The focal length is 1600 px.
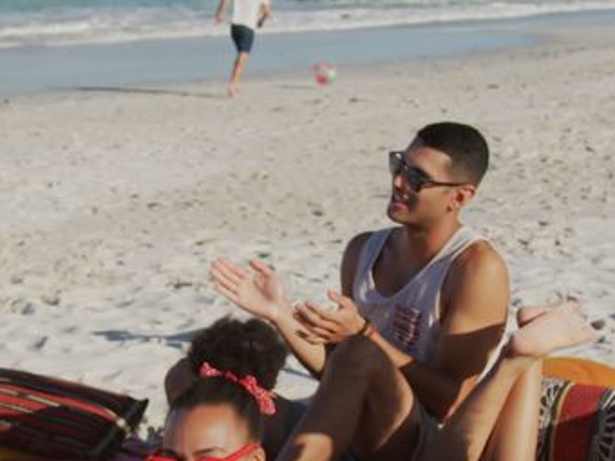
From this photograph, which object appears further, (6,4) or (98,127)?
(6,4)

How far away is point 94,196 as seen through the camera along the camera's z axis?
32.6ft

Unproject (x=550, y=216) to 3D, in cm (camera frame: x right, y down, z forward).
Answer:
(134, -8, 886)

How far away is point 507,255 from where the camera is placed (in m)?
7.87

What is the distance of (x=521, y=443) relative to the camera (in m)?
4.04

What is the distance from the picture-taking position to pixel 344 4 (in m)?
30.3

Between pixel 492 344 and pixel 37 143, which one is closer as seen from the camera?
pixel 492 344

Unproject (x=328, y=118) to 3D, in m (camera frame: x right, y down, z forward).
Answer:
(0.17, -0.93, 13.43)

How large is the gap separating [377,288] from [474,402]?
704 millimetres

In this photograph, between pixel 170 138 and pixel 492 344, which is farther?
pixel 170 138

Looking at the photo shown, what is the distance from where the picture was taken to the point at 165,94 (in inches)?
603

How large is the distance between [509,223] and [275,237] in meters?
1.26

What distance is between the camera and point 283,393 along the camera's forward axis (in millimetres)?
5596

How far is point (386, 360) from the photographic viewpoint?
13.5 feet

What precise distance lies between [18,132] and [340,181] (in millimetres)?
3327

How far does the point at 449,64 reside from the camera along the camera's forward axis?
59.8 ft

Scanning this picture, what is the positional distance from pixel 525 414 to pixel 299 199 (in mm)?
5774

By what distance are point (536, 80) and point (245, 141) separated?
15.8ft

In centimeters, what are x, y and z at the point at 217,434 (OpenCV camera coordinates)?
(-17, 39, 304)

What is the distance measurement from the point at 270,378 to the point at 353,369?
1.28 feet

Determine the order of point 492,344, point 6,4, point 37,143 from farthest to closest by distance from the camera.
point 6,4 > point 37,143 > point 492,344

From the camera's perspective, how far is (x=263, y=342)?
4375mm

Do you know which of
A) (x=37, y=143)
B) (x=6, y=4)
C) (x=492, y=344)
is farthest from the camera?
(x=6, y=4)
